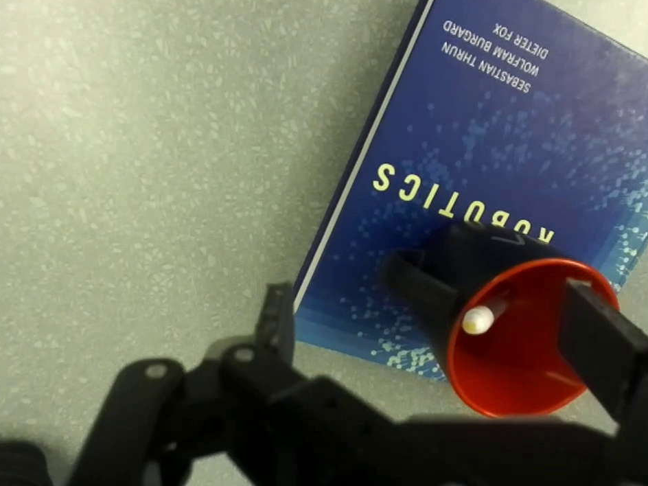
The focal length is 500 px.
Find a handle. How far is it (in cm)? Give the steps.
Pixel: (419, 285)
Edges: (391, 253), (447, 317)
Apparent size = √((447 − 391)² + (317 − 253)²) = 85 px
Actual size ≈ 4.2 cm
Depth = focal length × actual size ÷ apparent size = 500 × 4.2 ÷ 85 = 24.7 cm
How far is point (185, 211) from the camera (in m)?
0.312
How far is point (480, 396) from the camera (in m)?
0.246
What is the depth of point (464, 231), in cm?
28.1
